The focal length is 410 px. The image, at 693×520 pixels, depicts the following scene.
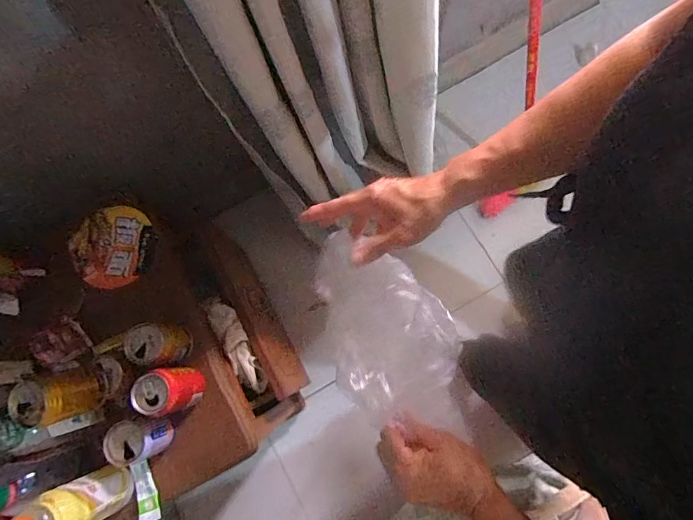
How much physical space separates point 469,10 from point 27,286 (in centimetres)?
117.5

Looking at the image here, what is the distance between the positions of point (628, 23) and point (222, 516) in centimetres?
209.2

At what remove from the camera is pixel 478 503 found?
1.131 ft

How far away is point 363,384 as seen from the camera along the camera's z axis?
403mm

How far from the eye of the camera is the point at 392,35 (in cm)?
54.7

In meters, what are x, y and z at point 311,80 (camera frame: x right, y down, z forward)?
(-0.059, -0.304, 0.690)

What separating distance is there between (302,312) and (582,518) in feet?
2.614

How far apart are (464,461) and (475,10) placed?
1122mm

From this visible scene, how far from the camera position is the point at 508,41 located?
4.274 feet

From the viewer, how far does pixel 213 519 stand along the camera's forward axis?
110.6cm

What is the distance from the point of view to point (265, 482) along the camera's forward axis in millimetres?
1196

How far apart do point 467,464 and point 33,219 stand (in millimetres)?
803

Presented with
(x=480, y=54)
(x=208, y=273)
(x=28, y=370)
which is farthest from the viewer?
(x=480, y=54)

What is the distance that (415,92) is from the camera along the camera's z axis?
636 mm

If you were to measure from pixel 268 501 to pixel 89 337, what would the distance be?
761 millimetres

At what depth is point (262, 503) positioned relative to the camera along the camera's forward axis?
1168mm

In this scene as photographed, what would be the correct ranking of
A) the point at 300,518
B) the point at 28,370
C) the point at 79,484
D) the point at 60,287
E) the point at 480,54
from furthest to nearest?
the point at 480,54 > the point at 300,518 > the point at 60,287 > the point at 28,370 > the point at 79,484

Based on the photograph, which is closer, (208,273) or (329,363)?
(208,273)

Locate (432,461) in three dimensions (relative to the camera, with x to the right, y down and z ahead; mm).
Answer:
(78, 184, 369)

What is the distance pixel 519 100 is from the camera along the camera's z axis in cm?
135.1

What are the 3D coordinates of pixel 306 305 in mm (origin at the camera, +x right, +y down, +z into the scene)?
(-119, 136, 1207)

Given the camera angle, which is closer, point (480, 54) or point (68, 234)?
point (68, 234)
